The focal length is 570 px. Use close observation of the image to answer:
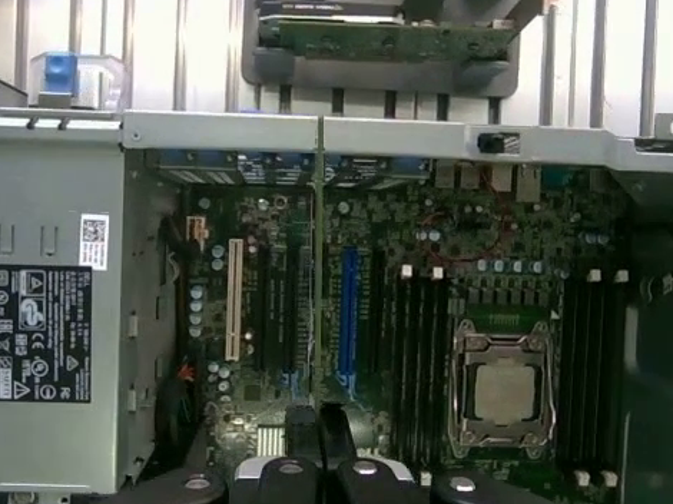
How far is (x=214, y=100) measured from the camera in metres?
0.415

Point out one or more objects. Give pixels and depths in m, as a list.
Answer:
- motherboard [264,239]: 0.404 m
- CPU socket [503,390]: 0.419 m
- power supply [50,324]: 0.251 m

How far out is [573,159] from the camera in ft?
0.883

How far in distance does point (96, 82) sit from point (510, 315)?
1.043ft

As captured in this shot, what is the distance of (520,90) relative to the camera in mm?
440

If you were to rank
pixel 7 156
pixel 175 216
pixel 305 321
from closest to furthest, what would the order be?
pixel 7 156 → pixel 175 216 → pixel 305 321

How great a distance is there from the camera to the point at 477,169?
0.399 metres

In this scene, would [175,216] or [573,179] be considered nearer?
[175,216]

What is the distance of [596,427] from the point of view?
1.418 ft

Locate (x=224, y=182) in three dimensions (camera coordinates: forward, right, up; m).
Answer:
(0.384, -0.078, 0.048)

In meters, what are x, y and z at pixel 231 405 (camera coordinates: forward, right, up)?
(0.406, -0.077, -0.112)

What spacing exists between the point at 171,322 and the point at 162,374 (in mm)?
40

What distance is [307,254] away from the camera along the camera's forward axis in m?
0.407

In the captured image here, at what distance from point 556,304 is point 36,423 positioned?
35.0 cm

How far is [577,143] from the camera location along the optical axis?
0.269 meters

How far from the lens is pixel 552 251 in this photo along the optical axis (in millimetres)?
426

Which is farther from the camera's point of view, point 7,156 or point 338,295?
point 338,295

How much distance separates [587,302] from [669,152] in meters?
0.162
